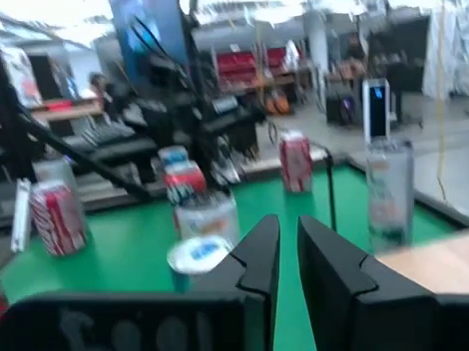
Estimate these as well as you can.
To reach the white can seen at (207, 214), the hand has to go left.
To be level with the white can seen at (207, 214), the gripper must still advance 156 mm.
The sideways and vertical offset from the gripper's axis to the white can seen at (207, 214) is 57 mm to the left and 77 mm down.
